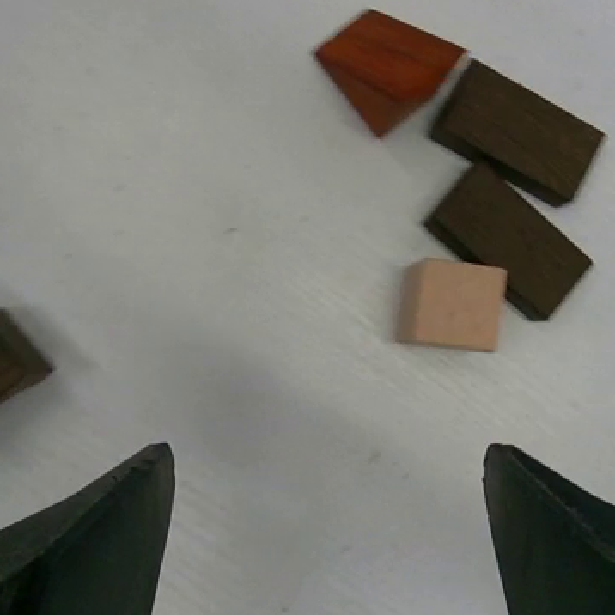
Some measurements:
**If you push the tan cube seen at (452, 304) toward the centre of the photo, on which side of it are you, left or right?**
right

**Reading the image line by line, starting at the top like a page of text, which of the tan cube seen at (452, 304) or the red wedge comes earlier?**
the red wedge

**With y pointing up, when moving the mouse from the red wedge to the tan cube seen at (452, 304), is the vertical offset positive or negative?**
negative

